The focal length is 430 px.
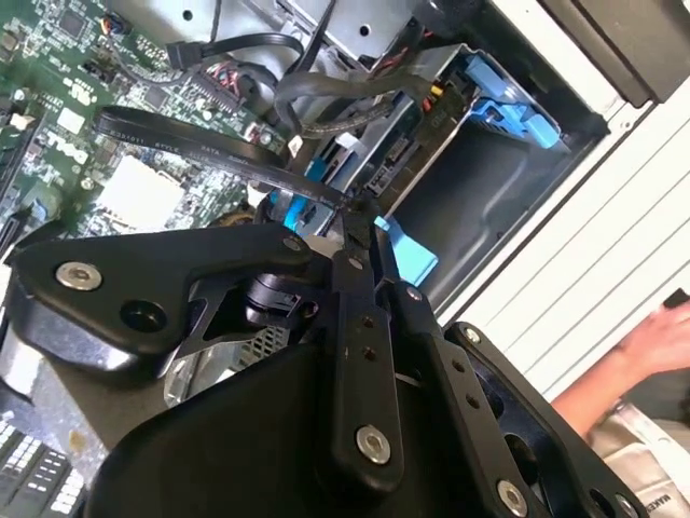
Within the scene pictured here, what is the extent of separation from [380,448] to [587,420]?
0.63 metres

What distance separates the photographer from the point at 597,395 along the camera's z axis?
0.58 m

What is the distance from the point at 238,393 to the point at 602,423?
0.72 m

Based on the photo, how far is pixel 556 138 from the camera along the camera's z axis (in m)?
0.17

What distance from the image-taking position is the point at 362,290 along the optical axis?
10.9 centimetres

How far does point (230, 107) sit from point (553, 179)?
205mm

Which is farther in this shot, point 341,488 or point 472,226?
point 472,226

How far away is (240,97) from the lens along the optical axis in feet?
0.92

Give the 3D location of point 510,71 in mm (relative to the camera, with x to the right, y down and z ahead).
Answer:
(66, -74, 169)

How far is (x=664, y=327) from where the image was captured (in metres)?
0.58

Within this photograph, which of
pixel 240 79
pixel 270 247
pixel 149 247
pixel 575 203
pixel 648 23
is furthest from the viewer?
pixel 575 203

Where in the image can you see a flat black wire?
(194, 144)

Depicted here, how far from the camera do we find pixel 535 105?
0.568 feet

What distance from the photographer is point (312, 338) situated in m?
0.10

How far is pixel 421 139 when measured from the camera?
176mm

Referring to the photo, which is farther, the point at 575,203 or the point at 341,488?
the point at 575,203

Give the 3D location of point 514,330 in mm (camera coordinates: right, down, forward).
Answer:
(166, 71, 412)

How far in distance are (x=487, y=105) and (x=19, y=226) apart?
31.2 cm
